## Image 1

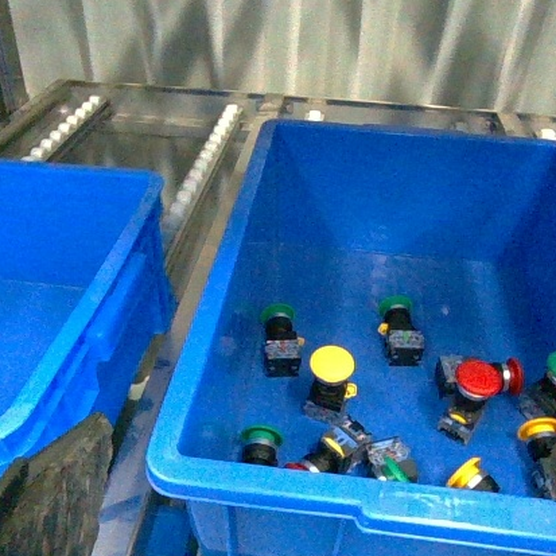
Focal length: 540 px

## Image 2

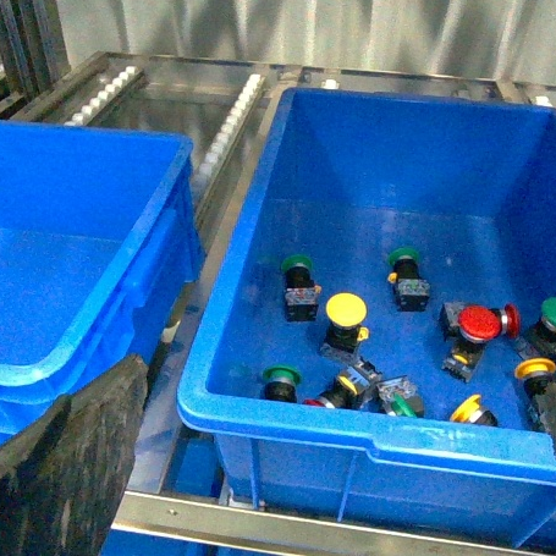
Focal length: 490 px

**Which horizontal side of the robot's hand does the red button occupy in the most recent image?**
right

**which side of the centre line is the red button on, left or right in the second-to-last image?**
right

